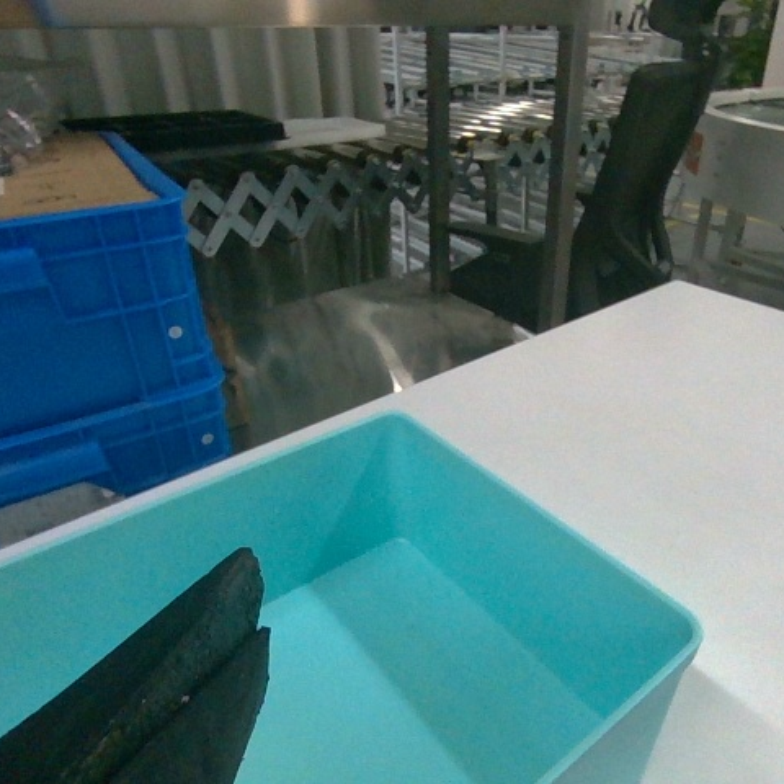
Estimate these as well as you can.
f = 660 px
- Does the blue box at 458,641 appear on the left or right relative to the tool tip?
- Left
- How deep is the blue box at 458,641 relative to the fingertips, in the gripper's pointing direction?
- Around 19 cm
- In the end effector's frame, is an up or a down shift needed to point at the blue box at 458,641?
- Down
